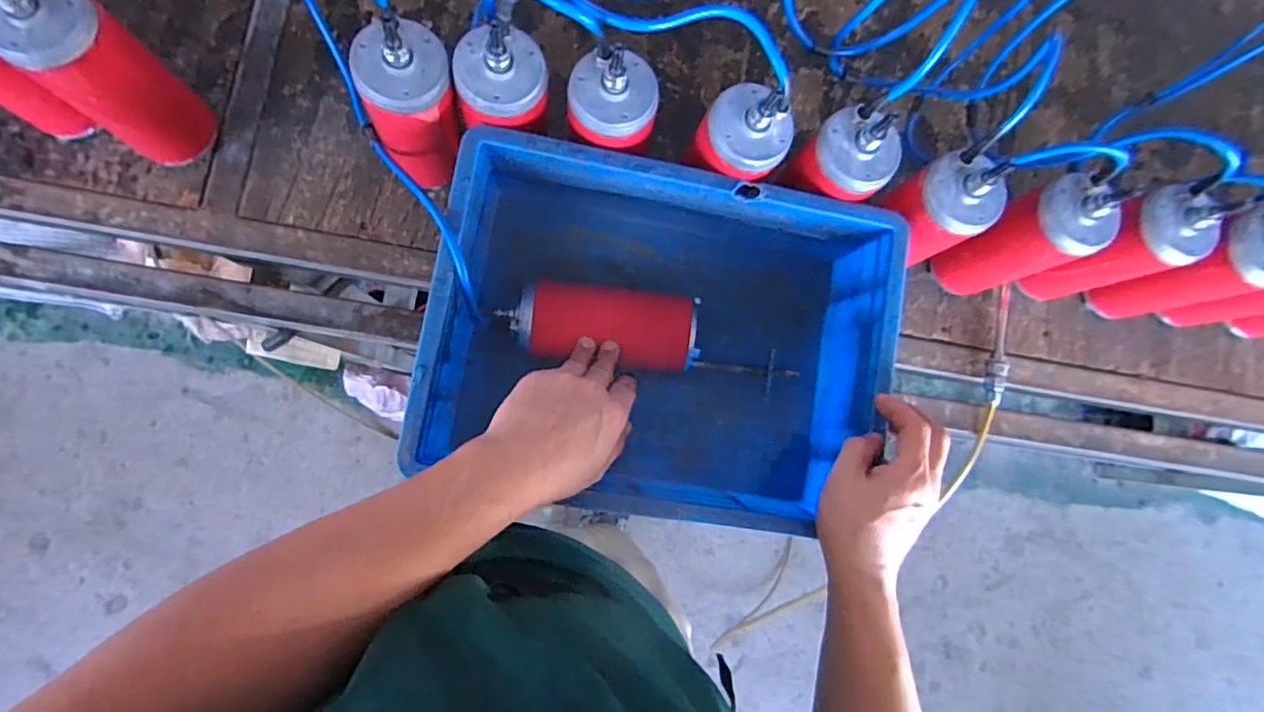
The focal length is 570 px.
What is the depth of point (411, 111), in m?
0.471
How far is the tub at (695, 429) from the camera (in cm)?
54.8
